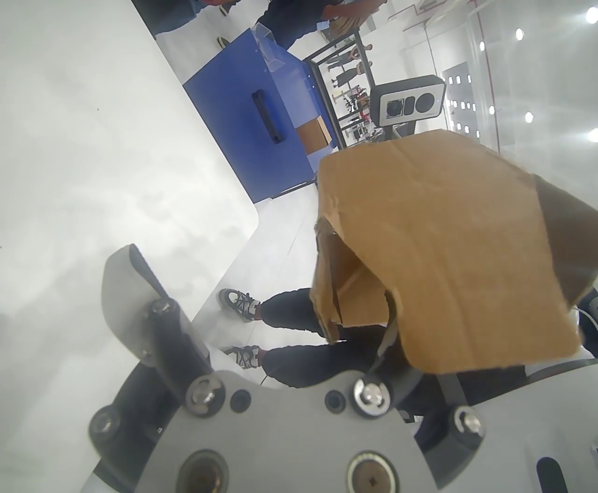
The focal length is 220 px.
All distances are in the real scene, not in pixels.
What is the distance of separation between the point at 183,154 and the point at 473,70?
23.860 ft

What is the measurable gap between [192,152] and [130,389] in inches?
19.34

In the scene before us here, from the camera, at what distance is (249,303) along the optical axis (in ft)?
4.371

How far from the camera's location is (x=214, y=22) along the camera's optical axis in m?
1.827

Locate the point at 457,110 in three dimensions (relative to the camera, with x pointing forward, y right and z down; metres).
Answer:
(5.182, 4.067, -3.313)

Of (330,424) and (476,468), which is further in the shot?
(476,468)

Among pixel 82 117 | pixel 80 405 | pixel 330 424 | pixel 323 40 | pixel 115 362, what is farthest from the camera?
pixel 323 40

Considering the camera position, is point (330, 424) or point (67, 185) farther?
point (67, 185)

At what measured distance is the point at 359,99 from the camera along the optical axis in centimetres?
447.5

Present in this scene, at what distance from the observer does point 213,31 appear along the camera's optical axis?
1.780 meters

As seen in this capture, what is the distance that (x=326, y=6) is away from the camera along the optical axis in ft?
4.596

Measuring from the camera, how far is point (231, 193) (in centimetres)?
54.4

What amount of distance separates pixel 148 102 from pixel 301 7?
1.757 m

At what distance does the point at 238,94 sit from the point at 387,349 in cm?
70.5

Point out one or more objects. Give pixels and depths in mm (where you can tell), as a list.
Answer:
- carton [444,262]
- bare worktop [94,154]: 300 mm

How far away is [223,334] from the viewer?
48.87 inches

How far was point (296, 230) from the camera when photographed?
2.379 metres

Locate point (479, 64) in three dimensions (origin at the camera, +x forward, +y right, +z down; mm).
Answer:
(4595, 4289, -4119)
